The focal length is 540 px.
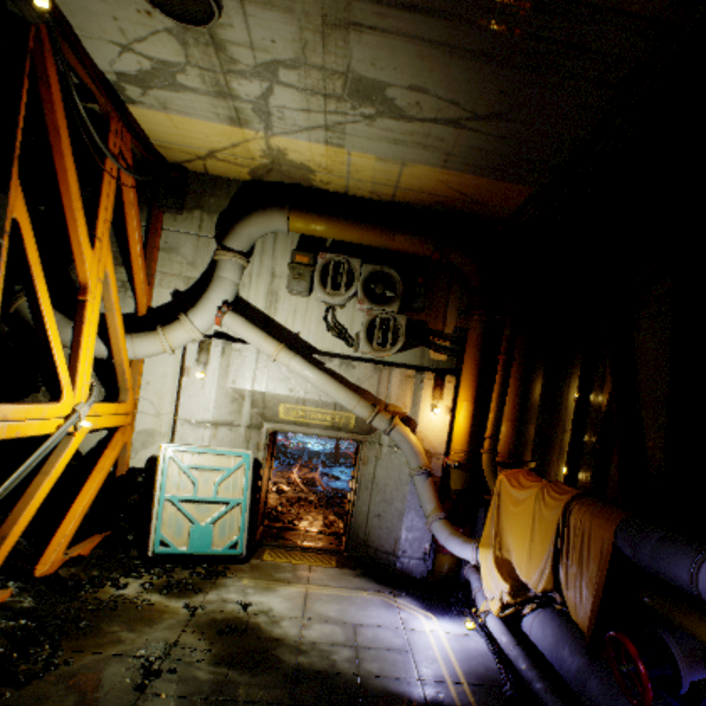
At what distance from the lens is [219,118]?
346 inches

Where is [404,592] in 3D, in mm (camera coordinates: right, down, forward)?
(927, 4308, 9113)

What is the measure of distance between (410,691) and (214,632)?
2.69 metres

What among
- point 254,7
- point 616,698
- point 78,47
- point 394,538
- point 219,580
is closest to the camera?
point 616,698

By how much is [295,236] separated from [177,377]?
3.57 m

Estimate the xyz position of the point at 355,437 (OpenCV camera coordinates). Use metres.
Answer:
(0.08, 1.79, 10.97)

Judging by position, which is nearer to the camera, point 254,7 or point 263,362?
point 254,7

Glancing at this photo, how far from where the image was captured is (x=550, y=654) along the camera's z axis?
6.30 m

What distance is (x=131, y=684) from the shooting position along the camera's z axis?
538 centimetres

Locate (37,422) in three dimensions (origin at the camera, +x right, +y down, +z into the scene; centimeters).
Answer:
(-399, 94, 717)

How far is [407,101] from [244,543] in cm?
763

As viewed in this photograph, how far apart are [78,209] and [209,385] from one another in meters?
3.69

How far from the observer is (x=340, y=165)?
9.61 metres

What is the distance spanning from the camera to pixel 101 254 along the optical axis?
8555 millimetres

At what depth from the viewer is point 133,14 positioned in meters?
6.78

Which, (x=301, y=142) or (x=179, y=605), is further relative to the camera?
(x=301, y=142)

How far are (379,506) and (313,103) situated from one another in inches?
278

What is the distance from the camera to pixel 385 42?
20.8 ft

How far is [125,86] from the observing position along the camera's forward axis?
331 inches

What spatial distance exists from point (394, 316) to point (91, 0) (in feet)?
19.8

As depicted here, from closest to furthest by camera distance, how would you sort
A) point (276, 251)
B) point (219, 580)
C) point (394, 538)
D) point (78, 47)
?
point (78, 47) < point (219, 580) < point (394, 538) < point (276, 251)

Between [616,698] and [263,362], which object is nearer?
[616,698]

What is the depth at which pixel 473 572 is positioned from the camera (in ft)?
29.3
